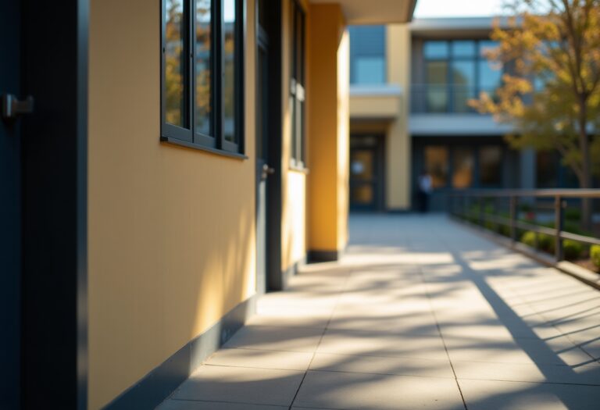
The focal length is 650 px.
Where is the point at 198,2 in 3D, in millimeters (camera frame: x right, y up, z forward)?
(-622, 1245, 4012)

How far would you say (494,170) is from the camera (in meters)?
25.5

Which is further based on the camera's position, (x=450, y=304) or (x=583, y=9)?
(x=583, y=9)

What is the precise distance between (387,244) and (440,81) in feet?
48.4

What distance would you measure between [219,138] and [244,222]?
91 centimetres

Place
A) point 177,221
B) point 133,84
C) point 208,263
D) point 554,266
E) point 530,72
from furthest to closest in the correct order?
point 530,72, point 554,266, point 208,263, point 177,221, point 133,84

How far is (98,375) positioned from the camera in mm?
2443

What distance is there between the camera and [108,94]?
2.48 metres

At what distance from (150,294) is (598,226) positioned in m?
15.8

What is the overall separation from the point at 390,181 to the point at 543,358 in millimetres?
19900

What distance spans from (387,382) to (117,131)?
1911mm

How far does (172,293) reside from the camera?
3297mm

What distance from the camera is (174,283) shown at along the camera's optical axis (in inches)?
131

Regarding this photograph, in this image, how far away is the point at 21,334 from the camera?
226 cm

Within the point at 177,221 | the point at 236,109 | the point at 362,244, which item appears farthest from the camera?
the point at 362,244

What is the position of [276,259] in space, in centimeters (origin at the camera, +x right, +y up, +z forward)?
(-24, -56, 662)

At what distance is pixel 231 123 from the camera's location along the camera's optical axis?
503cm

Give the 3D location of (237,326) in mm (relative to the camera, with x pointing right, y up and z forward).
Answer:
(-445, -868, 4676)

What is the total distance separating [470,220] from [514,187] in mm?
9403

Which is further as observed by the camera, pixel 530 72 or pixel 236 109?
pixel 530 72

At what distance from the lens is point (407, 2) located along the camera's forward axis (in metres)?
8.84

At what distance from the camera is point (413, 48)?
81.8 ft

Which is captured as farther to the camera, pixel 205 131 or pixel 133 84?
pixel 205 131
